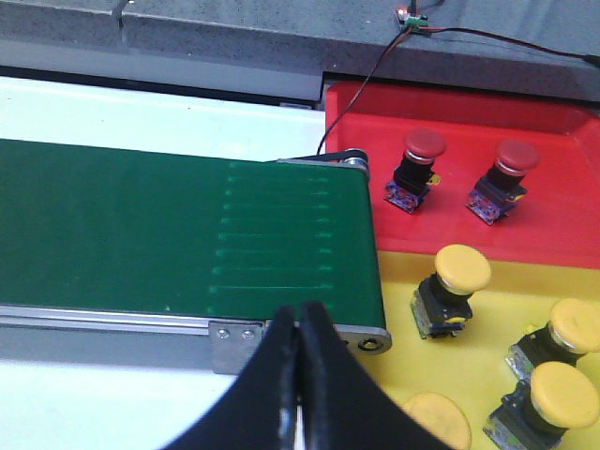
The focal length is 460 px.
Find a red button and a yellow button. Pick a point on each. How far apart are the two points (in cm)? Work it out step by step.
Red button: pixel (426, 142), depth ≈ 40.5 cm
Yellow button: pixel (565, 397), depth ≈ 26.1 cm
Difference in the image plane ≈ 17.0 cm
Depth difference = 40.5 − 26.1 = 14.4 cm
Distance = √(difference in the image plane² + depth difference²) = √(17.0² + 14.4²) = 22.3 cm
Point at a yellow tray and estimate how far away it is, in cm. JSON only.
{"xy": [463, 367], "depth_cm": 34.7}
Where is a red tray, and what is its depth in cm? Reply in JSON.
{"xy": [550, 229], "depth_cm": 45.2}
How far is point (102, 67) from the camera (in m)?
0.544
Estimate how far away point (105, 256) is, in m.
0.305
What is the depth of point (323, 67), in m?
0.510
